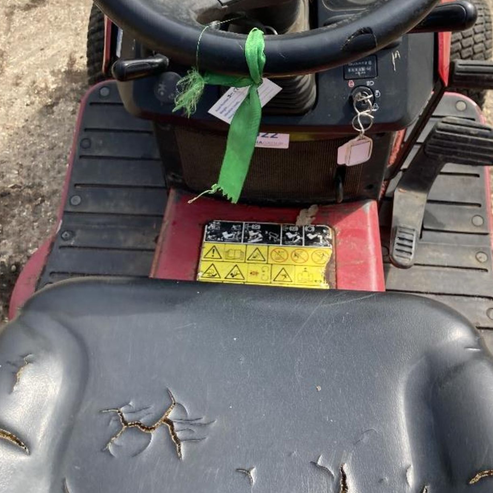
If I'm looking through this camera, how far away is the paper auction tag near (237,97)?
(A) 4991 mm
(B) 2355 mm
(C) 1111 mm
(D) 524 mm
Answer:
(C)
The green ribbon near (240,119) or the black footplate near (454,227), farther from camera?
(A) the green ribbon
(B) the black footplate
Answer:
(B)
